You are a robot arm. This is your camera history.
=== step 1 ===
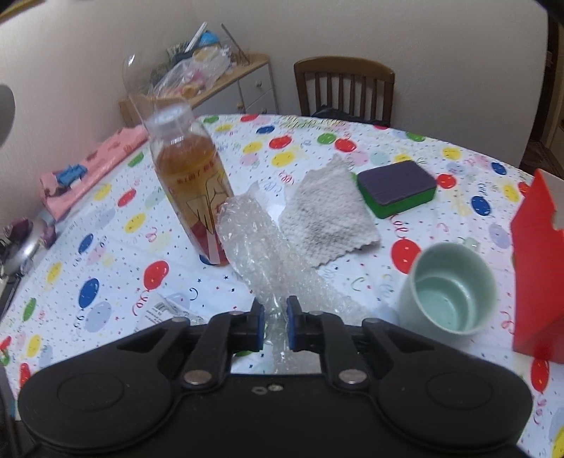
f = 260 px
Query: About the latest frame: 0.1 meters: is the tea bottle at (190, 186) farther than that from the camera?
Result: yes
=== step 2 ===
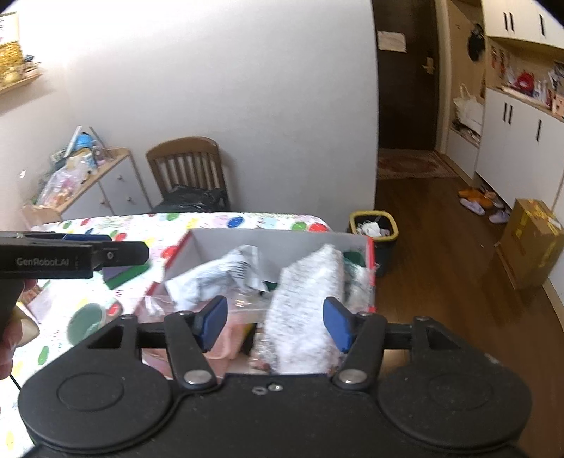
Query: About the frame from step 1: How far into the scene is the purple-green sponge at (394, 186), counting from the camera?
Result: 0.320 meters
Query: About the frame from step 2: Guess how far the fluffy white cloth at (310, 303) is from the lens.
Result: 0.259 meters
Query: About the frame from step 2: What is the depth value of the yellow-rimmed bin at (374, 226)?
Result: 1.269 meters
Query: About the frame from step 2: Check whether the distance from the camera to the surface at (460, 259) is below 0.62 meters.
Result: no
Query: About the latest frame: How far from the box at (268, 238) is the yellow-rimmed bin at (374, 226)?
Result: 1.028 meters
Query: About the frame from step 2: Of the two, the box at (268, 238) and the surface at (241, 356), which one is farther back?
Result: the box at (268, 238)
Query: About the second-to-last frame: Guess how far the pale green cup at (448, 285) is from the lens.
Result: 0.222 meters
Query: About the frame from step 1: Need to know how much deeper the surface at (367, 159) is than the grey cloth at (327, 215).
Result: 0.115 meters
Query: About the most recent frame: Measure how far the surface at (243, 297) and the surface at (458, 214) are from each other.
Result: 1.979 meters
